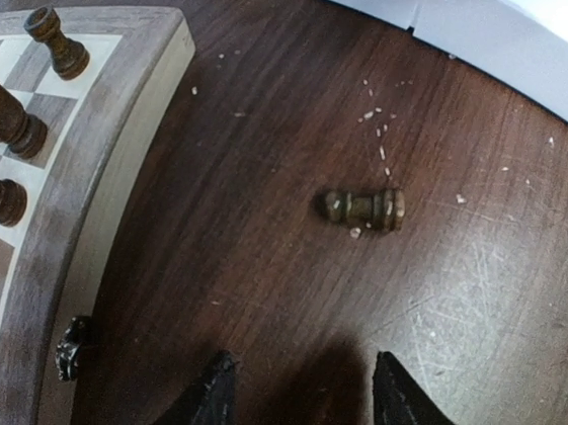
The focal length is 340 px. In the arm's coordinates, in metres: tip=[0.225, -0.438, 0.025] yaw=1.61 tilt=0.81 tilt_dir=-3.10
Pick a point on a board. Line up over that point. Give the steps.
Board: at (102, 115)
Going straight down, the gripper lands at: (305, 364)
Gap right in the image ≈ -0.075 m
Gap up in the image ≈ 0.080 m
Image right, in the arm's axes = (cos(yaw), sin(yaw)) = (cos(1.61), sin(1.61)) = (-0.039, 0.999)
Image up, in the arm's axes = (-sin(yaw), cos(yaw)) = (-0.999, -0.039)
Move = gap right × image right + gap up × image up = -0.075 × (-0.039, 0.999) + 0.080 × (-0.999, -0.039) = (-0.077, -0.078) m
Target = tip + move = (0.225, -0.438) + (-0.077, -0.078) = (0.148, -0.516) m
Length of the move = √((-0.077)² + (-0.078)²) = 0.110 m
Lined up to begin with (within 0.02 m)? 0.110 ≥ 0.02, so no
